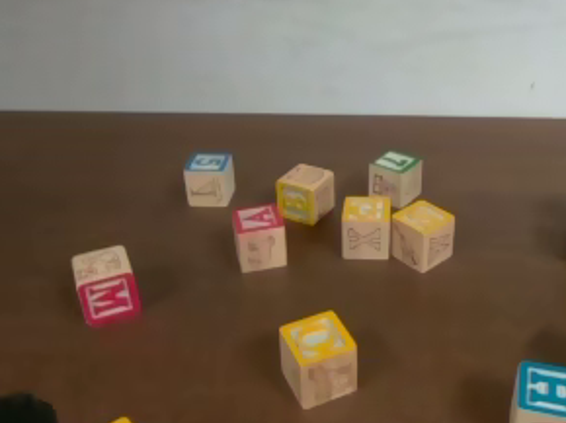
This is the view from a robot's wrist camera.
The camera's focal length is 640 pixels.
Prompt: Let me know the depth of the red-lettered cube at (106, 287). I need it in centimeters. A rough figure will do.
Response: 35cm

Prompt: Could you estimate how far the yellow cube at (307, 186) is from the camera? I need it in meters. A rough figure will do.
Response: 0.44m

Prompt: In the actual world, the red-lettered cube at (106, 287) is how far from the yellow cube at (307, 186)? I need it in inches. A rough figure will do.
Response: 6in

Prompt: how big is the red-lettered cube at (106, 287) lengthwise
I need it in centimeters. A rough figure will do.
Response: 4cm

